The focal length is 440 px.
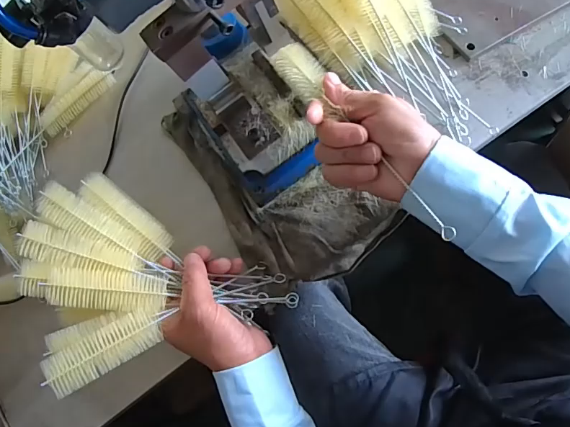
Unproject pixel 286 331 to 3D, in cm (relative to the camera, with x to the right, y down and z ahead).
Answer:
(0.0, 13.1, 48.4)

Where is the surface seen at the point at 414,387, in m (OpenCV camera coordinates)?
(0.150, 0.204, 0.475)

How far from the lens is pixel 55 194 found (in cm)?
39.5

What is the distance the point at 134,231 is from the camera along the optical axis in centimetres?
42.1

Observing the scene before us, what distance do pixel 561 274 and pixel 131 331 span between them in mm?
361

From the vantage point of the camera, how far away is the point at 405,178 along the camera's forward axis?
1.114 ft

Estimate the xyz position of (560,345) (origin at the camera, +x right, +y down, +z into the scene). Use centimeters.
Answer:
(31.3, 14.5, 41.8)

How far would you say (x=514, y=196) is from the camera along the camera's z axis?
0.311 metres

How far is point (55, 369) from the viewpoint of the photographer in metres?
0.315

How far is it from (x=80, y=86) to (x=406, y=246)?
835 mm

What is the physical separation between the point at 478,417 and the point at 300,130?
351 millimetres

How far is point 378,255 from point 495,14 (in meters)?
0.777

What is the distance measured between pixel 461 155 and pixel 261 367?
24.8 cm

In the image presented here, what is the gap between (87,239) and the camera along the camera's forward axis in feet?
1.288

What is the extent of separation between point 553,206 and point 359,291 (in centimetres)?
79.6

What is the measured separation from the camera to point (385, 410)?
45.3 cm

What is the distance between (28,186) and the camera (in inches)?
21.56

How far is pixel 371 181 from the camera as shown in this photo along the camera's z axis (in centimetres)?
35.8
